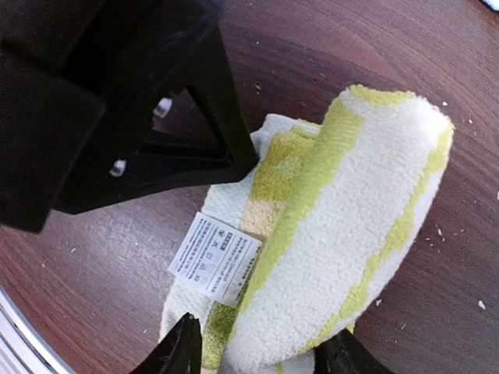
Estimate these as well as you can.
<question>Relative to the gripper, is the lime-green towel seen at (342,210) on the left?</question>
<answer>No</answer>
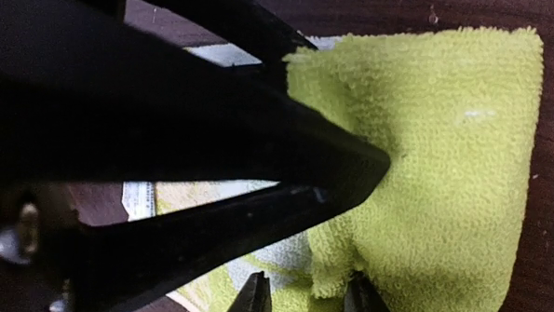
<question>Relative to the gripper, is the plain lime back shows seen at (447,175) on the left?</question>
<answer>No</answer>
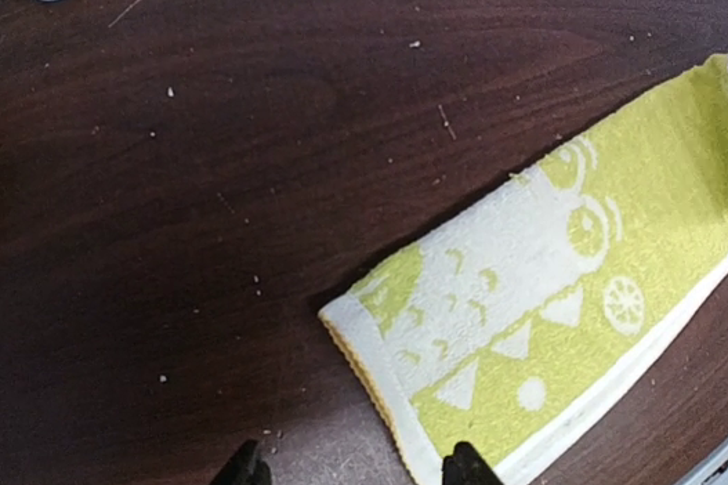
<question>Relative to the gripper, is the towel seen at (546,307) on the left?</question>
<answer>No</answer>
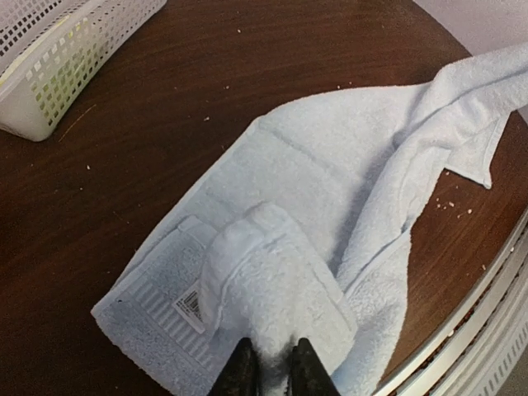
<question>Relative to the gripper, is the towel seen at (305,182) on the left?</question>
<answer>No</answer>
